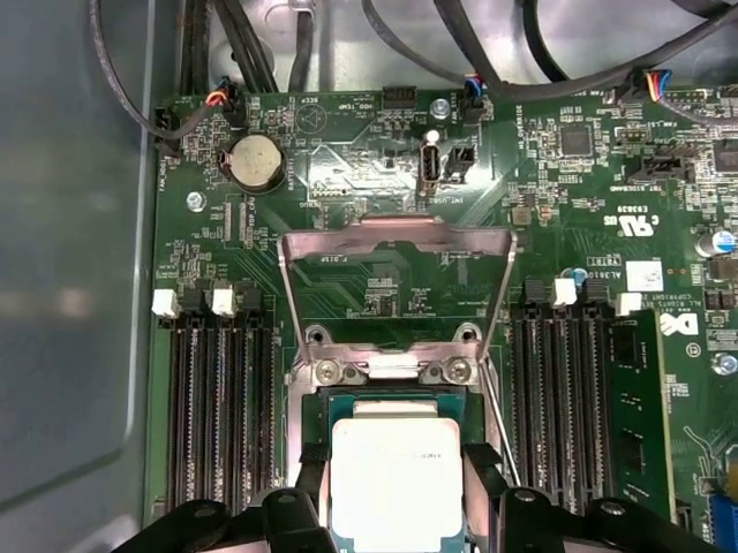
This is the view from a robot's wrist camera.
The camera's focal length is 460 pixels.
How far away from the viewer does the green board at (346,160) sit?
Close to 17.6 centimeters.

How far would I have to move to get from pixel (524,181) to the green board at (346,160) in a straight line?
approx 6.9 centimeters

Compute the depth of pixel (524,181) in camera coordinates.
Depth: 17.4 centimeters.

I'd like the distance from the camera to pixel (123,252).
The camera is 15.8 centimeters from pixel (123,252).

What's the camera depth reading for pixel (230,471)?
16.2 centimeters, roughly.

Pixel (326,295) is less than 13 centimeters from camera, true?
No

